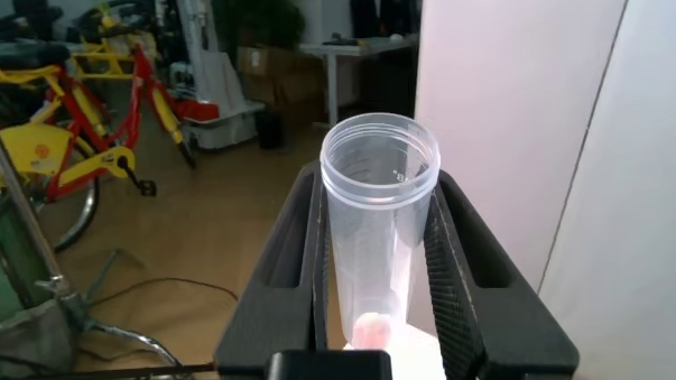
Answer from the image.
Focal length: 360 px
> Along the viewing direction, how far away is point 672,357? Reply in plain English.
Its depth is about 91.8 centimeters.
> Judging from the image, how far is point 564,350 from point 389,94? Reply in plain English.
Roughly 339.1 centimeters in a straight line.
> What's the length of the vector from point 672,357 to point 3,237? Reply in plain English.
Around 186.5 centimeters.
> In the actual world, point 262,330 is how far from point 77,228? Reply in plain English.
Somewhere around 234.5 centimeters.
